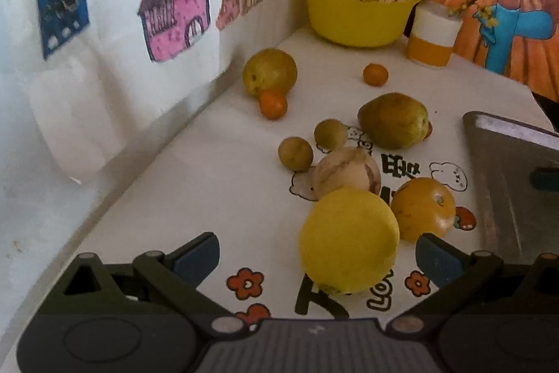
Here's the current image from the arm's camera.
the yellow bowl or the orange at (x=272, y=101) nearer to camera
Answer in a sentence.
The closer one is the orange.
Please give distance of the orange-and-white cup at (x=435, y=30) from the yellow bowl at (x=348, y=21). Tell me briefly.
Estimated: 143mm.
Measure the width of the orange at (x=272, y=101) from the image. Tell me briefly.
27mm wide.
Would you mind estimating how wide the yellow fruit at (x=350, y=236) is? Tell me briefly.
49mm
